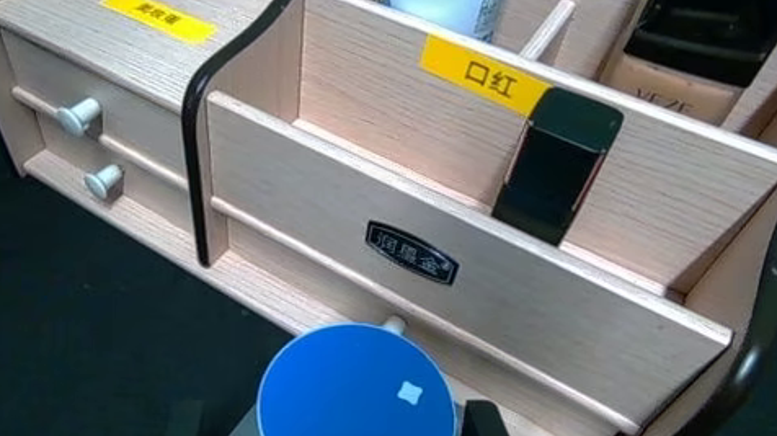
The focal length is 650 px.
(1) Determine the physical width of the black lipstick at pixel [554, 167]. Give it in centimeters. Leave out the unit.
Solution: 1.9
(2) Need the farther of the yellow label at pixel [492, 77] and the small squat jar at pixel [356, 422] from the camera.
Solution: yellow label
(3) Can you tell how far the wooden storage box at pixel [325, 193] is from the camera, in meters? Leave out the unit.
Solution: 0.200
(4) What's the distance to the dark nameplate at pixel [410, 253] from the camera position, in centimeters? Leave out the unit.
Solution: 19.3
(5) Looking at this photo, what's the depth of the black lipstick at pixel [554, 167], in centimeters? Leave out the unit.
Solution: 15.8
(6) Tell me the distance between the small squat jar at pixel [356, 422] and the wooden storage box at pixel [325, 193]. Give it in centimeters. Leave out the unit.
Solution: 6.9
